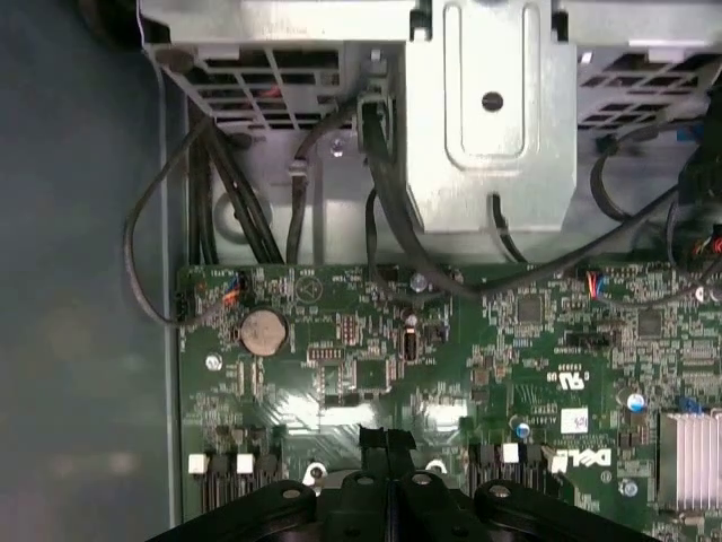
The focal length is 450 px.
(1) Please report the distance between the lens and the metal drive cage near [485, 124]. [centimetres]
Solution: 12.4 centimeters
(2) I need to know which of the surface at [116, 500] and the surface at [421, 509] is farther from the camera.
Solution: The surface at [116, 500]
(3) What is the true 3D distance from the metal drive cage near [485, 124] to the surface at [111, 332]? [centimetres]
Solution: 13.9 centimeters
